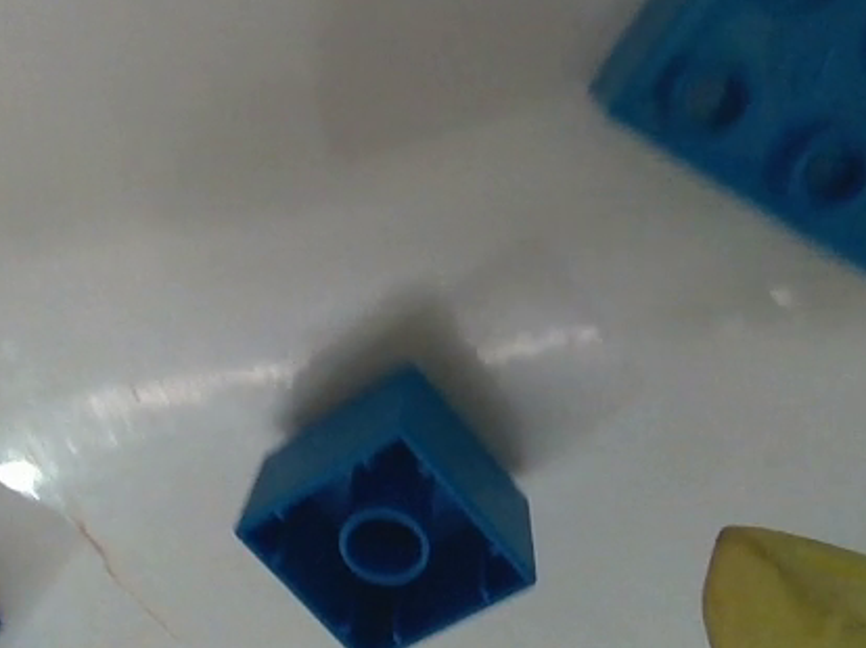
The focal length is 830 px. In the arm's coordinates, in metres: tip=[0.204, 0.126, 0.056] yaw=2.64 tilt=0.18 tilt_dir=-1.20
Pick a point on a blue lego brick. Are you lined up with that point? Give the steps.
Blue lego brick: pixel (810, 57)
Where the gripper would land: (374, 452)
Offset right in the image ~ 0.047 m
Offset up in the image ~ 0.055 m
Image right, in the arm's axes = (cos(yaw), sin(yaw)) = (cos(2.64), sin(2.64)) = (-0.877, 0.481)
Image up, in the arm's axes = (-sin(yaw), cos(yaw)) = (-0.481, -0.877)
Move = offset right * image right + offset up * image up = 0.047 * (-0.877, 0.481) + 0.055 * (-0.481, -0.877) = (-0.068, -0.026) m
Target = tip + move = (0.204, 0.126) + (-0.068, -0.026) = (0.136, 0.100) m
Distance to move = sqrt((-0.068)**2 + (-0.026)**2) = 0.073 m
Lined up (within 0.02 m)? 0.073 >= 0.02, so no
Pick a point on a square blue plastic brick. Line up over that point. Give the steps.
Square blue plastic brick: pixel (392, 523)
Where the gripper would land: (374, 452)
Offset right in the image ~ 0.003 m
Offset up in the image ~ -0.014 m
Image right, in the arm's axes = (cos(yaw), sin(yaw)) = (cos(2.64), sin(2.64)) = (-0.877, 0.481)
Image up, in the arm's axes = (-sin(yaw), cos(yaw)) = (-0.481, -0.877)
Move = offset right * image right + offset up * image up = 0.003 * (-0.877, 0.481) + (-0.014) * (-0.481, -0.877) = (0.004, 0.014) m
Target = tip + move = (0.204, 0.126) + (0.004, 0.014) = (0.208, 0.140) m
Distance to move = sqrt(0.004**2 + 0.014**2) = 0.015 m
Lined up before moving (within 0.02 m)? 0.015 < 0.02, so yes
